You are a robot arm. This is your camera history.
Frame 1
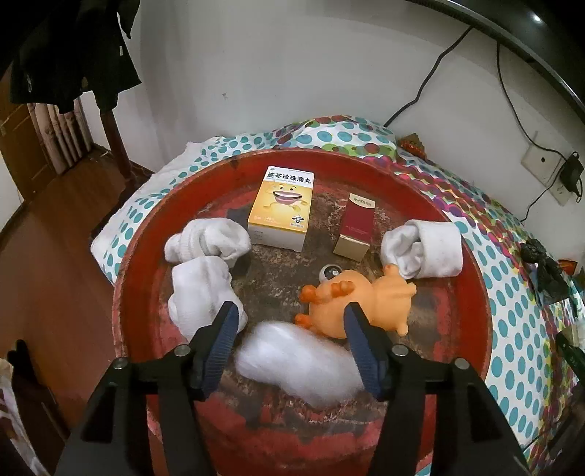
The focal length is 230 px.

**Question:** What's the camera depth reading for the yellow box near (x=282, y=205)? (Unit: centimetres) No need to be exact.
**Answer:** I'd estimate 20 cm.

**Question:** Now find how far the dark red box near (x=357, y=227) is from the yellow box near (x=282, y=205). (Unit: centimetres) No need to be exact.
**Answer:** Close to 7 cm.

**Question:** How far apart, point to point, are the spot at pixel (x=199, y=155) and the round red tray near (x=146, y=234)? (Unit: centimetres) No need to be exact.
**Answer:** Best guess: 48 cm.

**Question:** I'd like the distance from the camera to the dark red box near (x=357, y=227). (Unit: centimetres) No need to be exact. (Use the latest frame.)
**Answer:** Estimated at 19 cm.

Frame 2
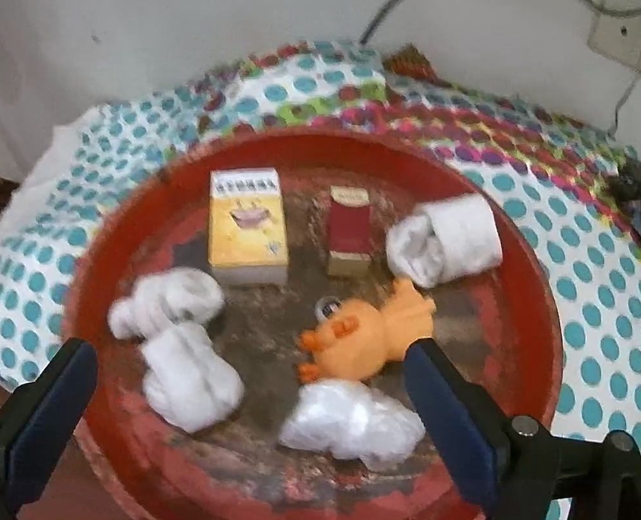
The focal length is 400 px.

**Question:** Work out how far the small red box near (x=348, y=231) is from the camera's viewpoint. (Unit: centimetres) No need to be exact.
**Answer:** Depth: 28 cm.

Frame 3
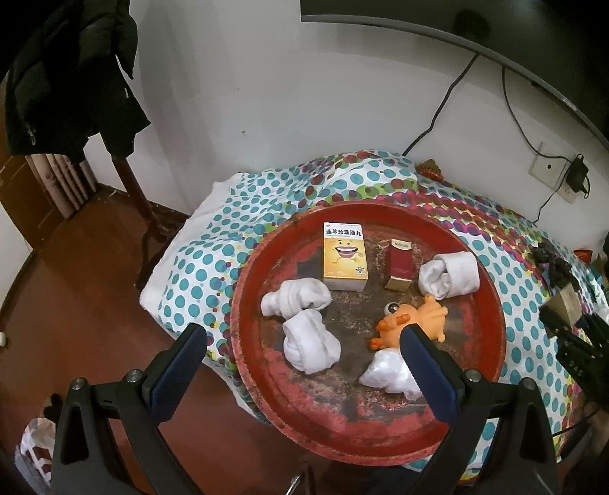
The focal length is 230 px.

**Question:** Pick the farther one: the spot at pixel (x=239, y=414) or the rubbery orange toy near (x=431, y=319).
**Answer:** Farther: the spot at pixel (x=239, y=414)

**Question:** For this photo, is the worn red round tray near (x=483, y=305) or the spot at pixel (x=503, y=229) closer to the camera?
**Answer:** I'd say the worn red round tray near (x=483, y=305).

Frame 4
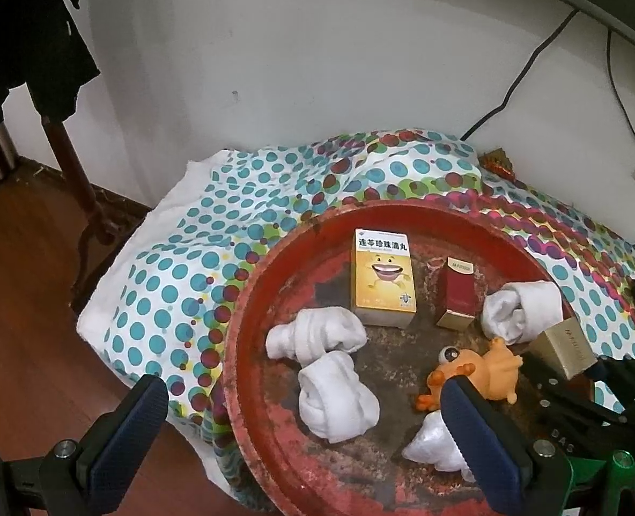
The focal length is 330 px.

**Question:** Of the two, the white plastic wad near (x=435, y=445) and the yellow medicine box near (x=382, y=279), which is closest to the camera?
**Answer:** The white plastic wad.

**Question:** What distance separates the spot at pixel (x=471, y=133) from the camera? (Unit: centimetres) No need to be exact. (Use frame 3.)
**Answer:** That's 34 cm.

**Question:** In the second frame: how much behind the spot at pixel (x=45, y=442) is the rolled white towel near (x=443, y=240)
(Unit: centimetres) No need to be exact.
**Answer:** It's 19 cm farther away.

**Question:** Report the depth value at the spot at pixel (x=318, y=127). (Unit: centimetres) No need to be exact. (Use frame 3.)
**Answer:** It's 50 cm away.

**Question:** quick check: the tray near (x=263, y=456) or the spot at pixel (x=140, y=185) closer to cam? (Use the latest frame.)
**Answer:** The tray near (x=263, y=456) is in front.

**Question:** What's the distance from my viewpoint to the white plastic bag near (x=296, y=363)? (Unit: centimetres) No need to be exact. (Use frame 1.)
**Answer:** Approximately 12 cm.

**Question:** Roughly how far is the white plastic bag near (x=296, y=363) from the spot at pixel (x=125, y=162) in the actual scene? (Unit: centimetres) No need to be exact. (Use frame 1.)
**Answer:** The distance is about 103 cm.

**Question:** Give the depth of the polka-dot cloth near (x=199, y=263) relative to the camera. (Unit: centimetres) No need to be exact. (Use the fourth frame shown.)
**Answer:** Somewhere near 43 cm.

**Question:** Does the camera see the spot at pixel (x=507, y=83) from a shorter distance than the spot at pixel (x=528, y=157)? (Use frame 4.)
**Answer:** Yes

